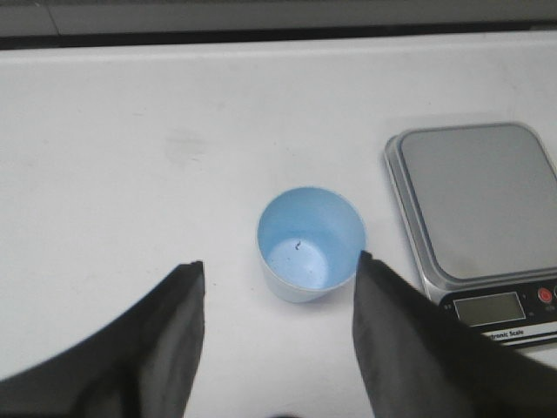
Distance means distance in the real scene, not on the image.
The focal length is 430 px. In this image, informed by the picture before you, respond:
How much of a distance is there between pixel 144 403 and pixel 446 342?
55mm

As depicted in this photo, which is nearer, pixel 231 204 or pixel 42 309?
pixel 42 309

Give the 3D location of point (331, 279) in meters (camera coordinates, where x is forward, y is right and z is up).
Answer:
(0.349, 0.042, -0.074)

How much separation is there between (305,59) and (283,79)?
39mm

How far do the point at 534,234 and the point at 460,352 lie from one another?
330 mm

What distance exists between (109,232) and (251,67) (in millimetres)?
225

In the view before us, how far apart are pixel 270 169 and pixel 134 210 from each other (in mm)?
127

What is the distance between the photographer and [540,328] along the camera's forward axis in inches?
13.13

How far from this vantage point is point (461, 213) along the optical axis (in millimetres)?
353

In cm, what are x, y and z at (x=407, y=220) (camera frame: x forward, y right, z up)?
(36.9, 11.1, -2.7)

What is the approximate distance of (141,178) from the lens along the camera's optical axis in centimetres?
38.6

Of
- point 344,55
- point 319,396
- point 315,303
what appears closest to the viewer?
point 319,396

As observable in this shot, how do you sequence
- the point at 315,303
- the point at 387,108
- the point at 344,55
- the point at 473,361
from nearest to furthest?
the point at 473,361 → the point at 315,303 → the point at 387,108 → the point at 344,55

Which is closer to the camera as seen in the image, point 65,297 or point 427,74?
point 65,297

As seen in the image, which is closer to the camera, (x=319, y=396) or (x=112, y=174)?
(x=319, y=396)

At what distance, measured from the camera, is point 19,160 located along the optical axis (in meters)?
0.383

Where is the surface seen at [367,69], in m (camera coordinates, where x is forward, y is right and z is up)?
(0.472, 0.098, 0.133)

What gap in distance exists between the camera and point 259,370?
1.059 feet

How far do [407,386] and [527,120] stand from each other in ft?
1.497

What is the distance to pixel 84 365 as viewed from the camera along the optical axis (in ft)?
0.225

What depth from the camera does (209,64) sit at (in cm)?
45.5

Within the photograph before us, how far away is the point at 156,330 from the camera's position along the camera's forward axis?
0.275 ft

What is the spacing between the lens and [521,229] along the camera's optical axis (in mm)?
351
